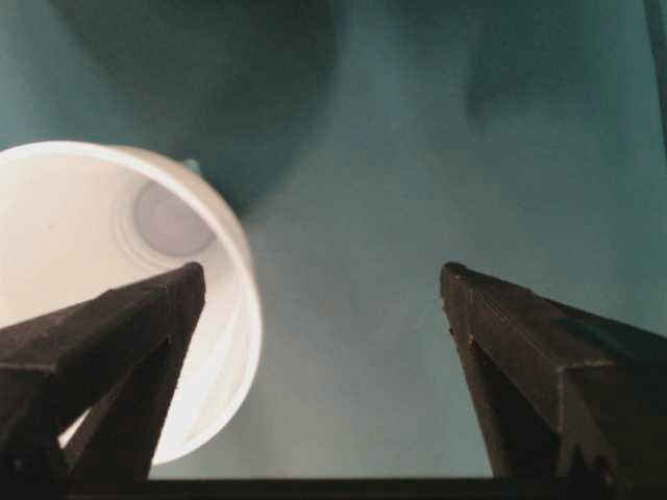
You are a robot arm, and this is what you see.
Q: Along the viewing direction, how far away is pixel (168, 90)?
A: The image puts pixel (168, 90) at a depth of 8.0 in.
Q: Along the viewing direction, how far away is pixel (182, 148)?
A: The image puts pixel (182, 148) at a depth of 8.2 in.
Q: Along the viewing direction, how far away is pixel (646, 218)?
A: The image puts pixel (646, 218) at a depth of 8.4 in.
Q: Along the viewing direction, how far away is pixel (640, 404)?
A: The image puts pixel (640, 404) at a depth of 2.4 in.
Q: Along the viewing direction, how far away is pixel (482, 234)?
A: The image puts pixel (482, 234) at a depth of 8.5 in.
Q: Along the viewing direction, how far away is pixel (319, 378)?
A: The image puts pixel (319, 378) at a depth of 9.3 in.
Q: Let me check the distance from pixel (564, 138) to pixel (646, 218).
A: distance from pixel (564, 138) to pixel (646, 218) is roughly 1.6 in
